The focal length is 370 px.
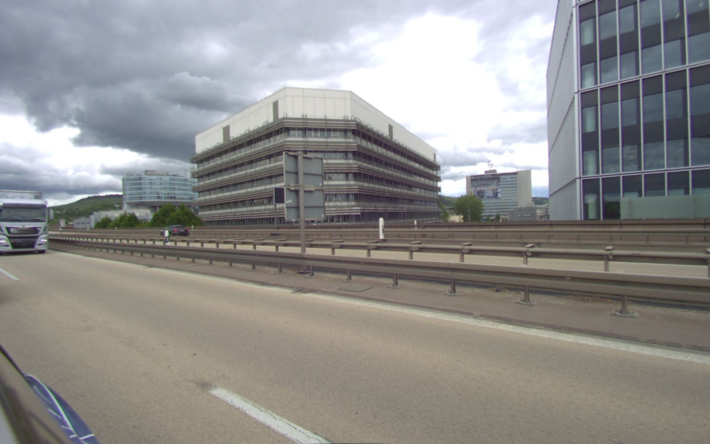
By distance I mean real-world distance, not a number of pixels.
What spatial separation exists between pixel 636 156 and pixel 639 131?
2233mm

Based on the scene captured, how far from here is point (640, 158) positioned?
33.8 metres

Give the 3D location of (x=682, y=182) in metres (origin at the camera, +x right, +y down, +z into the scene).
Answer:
(28.64, -3.23, 31.71)

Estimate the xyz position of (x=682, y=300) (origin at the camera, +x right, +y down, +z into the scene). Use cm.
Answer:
(488, 113, 540)

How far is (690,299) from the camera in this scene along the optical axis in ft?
17.3

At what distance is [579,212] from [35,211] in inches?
1814

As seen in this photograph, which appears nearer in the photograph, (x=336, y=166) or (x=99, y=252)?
(x=99, y=252)

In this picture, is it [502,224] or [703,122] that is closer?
[502,224]

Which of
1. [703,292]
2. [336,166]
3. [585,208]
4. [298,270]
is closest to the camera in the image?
[703,292]

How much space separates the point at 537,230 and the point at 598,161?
2329cm

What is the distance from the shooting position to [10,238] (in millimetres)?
22825

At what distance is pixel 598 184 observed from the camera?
118ft

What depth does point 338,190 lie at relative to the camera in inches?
2956

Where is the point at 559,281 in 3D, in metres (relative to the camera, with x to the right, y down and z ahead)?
(3.14, 0.88, 5.51)

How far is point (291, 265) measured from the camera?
36.7 feet

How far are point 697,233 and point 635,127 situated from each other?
24054 millimetres

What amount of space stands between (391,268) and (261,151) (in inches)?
2993

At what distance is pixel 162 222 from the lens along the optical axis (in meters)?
73.7

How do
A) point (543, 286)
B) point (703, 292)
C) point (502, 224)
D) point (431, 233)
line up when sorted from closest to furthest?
point (703, 292), point (543, 286), point (502, 224), point (431, 233)

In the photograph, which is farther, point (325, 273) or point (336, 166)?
point (336, 166)

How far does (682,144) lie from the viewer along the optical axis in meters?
31.8

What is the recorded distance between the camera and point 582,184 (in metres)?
36.8

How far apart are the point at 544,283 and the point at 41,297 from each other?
10.1 metres
